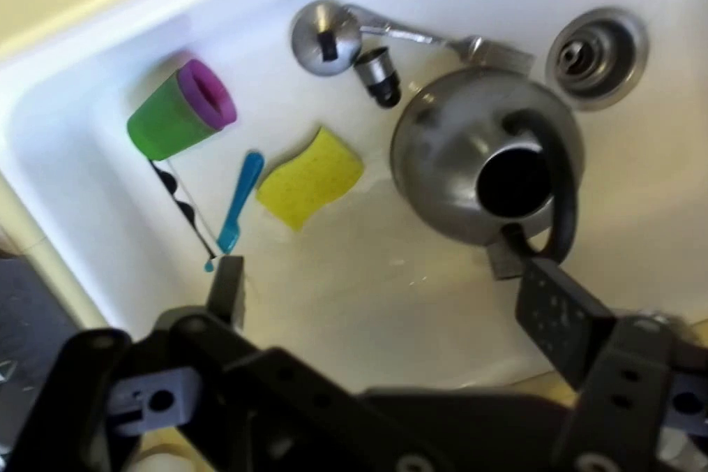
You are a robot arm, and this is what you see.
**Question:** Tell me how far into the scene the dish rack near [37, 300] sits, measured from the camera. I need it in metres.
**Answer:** The camera is 0.45 metres from the dish rack near [37, 300].

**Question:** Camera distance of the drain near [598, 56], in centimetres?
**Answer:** The camera is 57 centimetres from the drain near [598, 56].

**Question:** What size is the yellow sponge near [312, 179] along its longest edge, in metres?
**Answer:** Maybe 0.12 metres.

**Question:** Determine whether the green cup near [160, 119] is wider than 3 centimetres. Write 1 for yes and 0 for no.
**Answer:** 1

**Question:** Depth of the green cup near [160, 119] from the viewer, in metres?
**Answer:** Roughly 0.51 metres from the viewpoint.

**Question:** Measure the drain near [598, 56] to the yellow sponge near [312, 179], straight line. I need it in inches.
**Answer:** It's about 14 inches.

